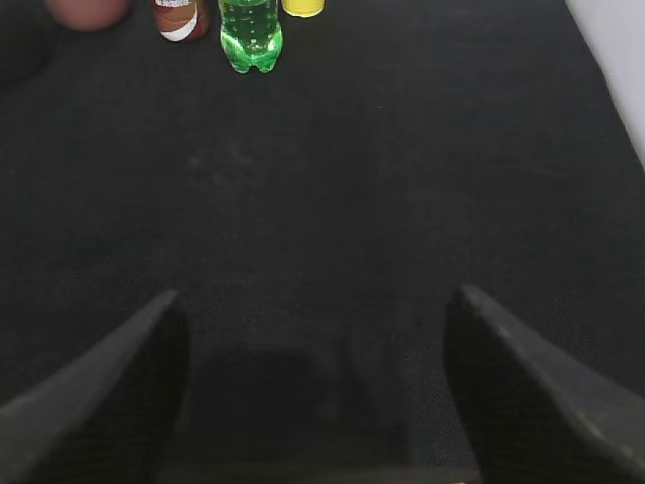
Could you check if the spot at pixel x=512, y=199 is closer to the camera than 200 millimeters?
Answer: No.
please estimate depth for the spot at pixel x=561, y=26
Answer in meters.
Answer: 0.506 meters.
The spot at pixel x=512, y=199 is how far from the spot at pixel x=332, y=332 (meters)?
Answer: 0.174 meters.
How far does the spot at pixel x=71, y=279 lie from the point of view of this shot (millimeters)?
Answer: 334 millimeters.
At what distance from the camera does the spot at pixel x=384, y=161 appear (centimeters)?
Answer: 39.7 centimeters.
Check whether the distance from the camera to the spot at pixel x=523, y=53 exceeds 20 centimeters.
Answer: Yes.
